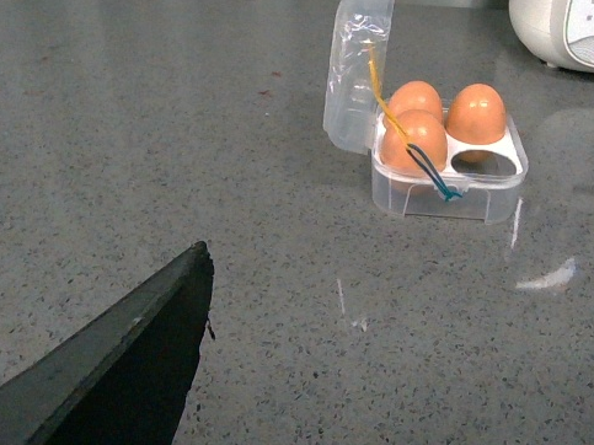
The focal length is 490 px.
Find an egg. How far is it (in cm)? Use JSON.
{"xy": [413, 95], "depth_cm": 33.5}
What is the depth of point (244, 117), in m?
0.416
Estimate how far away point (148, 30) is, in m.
0.593
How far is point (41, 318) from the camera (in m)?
0.235
